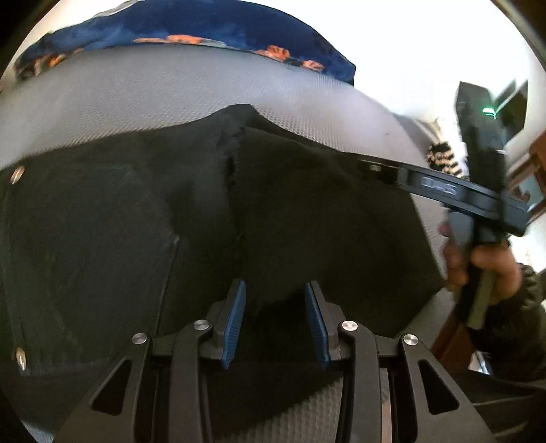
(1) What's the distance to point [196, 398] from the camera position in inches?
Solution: approx. 1.6 inches
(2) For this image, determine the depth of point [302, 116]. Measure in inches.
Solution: approx. 10.4 inches
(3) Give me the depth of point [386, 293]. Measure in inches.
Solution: approx. 7.1 inches
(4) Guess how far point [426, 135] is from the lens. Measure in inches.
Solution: approx. 25.4 inches
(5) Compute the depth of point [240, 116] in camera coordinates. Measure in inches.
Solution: approx. 6.9 inches
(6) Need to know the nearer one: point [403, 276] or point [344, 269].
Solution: point [344, 269]
